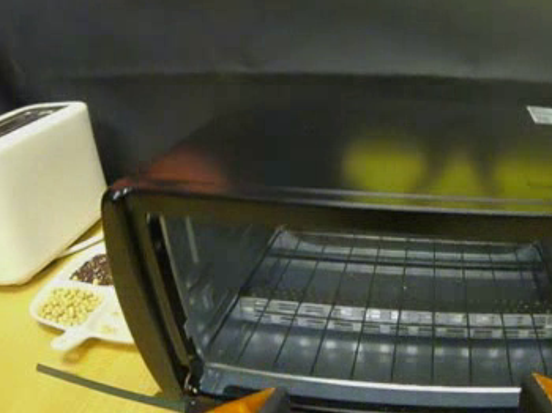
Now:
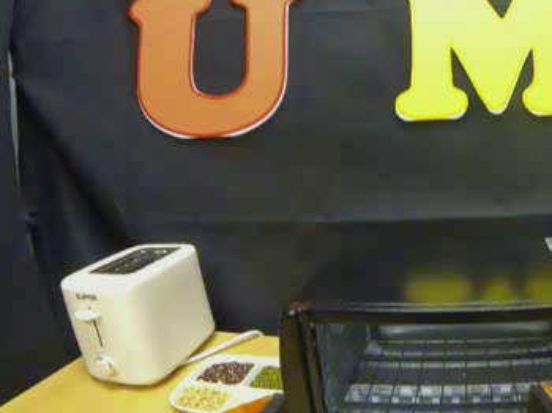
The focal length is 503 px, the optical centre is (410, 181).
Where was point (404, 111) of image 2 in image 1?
out of view
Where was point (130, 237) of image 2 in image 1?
[21, 98]
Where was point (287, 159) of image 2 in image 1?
[208, 0]
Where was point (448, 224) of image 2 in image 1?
[397, 90]
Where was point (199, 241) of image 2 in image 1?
[94, 99]
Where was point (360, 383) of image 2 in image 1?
[255, 296]
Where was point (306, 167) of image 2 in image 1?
[227, 14]
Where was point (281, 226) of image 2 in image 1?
[193, 85]
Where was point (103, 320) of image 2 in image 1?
out of view
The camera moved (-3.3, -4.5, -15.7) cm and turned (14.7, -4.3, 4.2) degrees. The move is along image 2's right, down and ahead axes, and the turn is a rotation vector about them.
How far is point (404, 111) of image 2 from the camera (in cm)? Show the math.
Same point in image 1: out of view, so can't triangulate
Depth ≈ 78.9 cm
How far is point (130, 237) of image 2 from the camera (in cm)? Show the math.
Same point in image 1: (21, 98)
Lens distortion: too large to triangulate
Depth ≈ 79.5 cm
